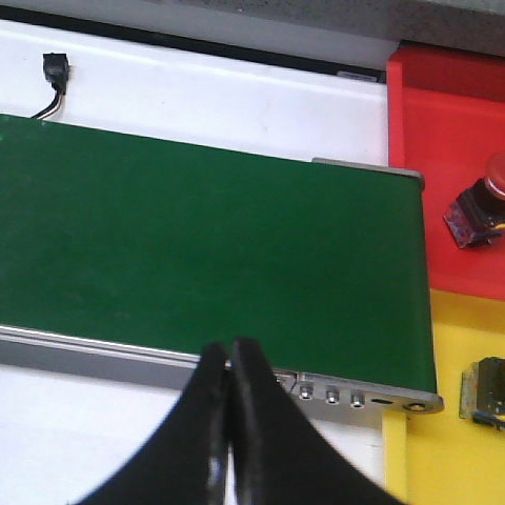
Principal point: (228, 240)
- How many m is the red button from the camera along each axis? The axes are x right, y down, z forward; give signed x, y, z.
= (0.185, -0.032, 0.362)
